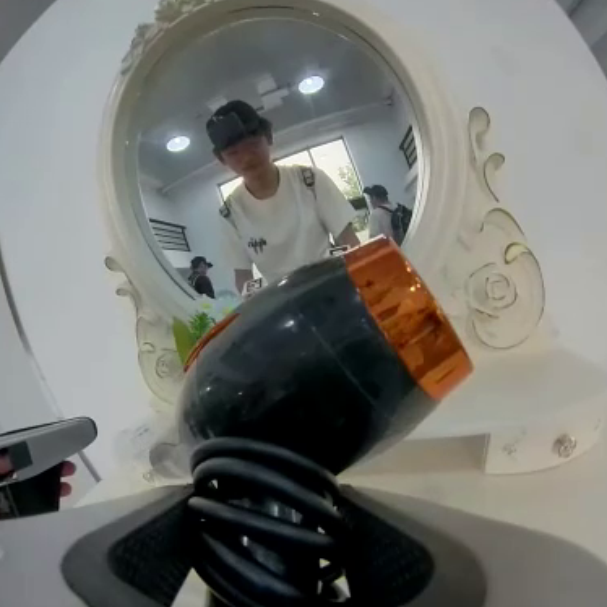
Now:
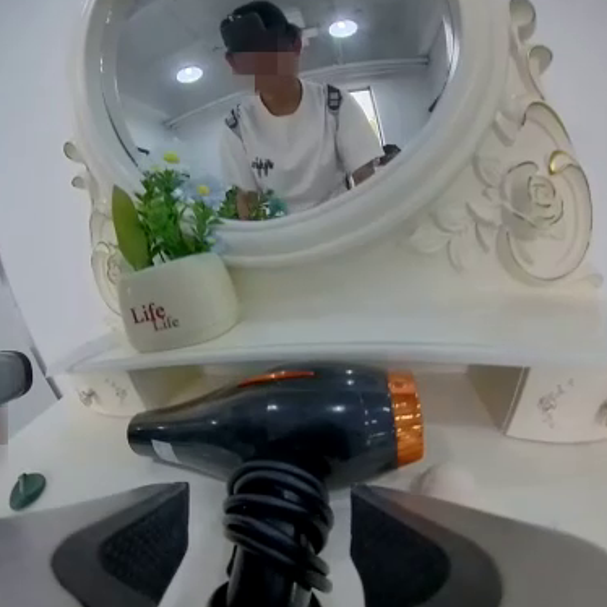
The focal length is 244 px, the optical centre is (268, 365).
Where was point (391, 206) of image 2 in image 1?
hidden
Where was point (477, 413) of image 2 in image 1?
[460, 458]
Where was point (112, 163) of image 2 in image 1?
[152, 276]
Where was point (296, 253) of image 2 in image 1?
hidden
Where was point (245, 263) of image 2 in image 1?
hidden
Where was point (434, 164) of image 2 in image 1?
hidden
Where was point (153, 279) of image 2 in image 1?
hidden
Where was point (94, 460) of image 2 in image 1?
hidden
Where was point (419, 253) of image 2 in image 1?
hidden
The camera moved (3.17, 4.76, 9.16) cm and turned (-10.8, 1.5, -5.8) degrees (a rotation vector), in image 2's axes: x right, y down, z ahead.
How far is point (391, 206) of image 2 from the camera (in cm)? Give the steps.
Match in image 1: hidden, so can't triangulate
Depth by eye ≈ 19.0 cm
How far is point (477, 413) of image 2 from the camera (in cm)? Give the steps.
Match in image 1: (460, 458)
Lens distortion: too large to triangulate
Depth by eye ≈ 18.5 cm
